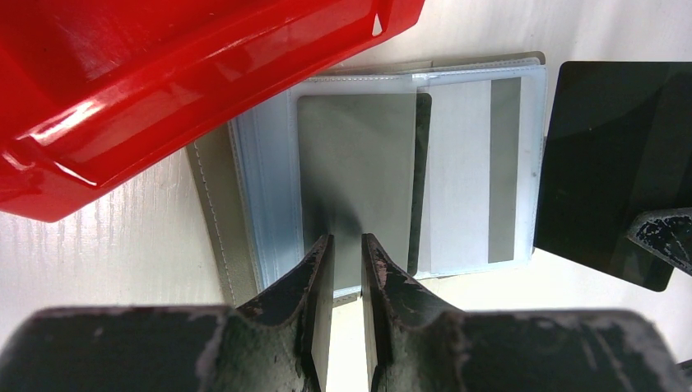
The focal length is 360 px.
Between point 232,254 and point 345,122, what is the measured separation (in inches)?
2.62

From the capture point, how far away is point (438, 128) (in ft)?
0.49

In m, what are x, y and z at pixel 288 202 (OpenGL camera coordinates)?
(-0.022, -0.002, -0.136)

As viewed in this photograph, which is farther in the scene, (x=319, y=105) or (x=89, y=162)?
(x=319, y=105)

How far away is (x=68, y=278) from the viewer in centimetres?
12.0

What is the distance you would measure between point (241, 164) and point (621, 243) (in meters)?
0.15

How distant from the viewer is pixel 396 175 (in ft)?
0.49

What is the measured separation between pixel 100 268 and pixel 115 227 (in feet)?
0.05

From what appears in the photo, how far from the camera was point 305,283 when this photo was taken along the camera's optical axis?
9.1 cm

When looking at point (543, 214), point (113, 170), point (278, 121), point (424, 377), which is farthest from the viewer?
point (543, 214)

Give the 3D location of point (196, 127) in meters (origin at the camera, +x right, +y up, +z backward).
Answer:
(-0.039, 0.018, -0.093)

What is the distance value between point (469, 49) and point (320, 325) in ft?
0.45

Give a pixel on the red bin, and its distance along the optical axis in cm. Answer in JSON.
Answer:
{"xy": [161, 97], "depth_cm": 8.3}

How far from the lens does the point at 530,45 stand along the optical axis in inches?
6.71

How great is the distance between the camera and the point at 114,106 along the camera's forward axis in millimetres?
78

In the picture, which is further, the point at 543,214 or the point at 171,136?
the point at 543,214

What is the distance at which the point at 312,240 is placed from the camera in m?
0.14

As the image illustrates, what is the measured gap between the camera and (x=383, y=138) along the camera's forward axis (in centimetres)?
14.1

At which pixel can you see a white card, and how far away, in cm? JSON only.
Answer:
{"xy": [457, 171], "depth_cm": 15.8}
